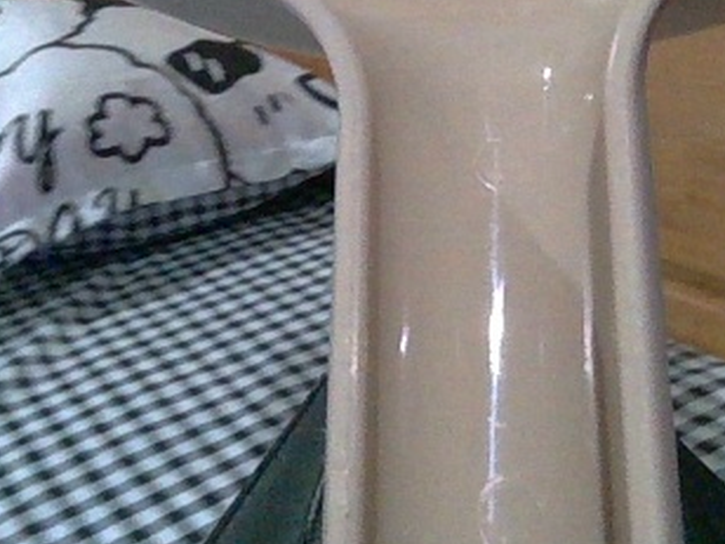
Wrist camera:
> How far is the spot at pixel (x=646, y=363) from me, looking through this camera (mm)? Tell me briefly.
The depth of the spot at pixel (x=646, y=363) is 78 mm.
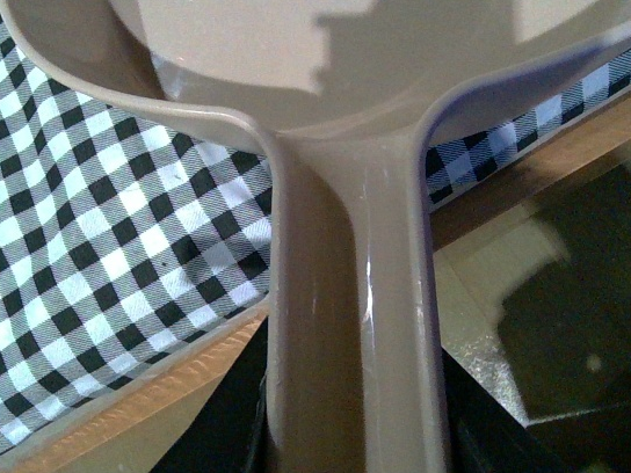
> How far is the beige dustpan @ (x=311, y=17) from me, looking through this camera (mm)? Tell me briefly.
The depth of the beige dustpan @ (x=311, y=17) is 174 mm.
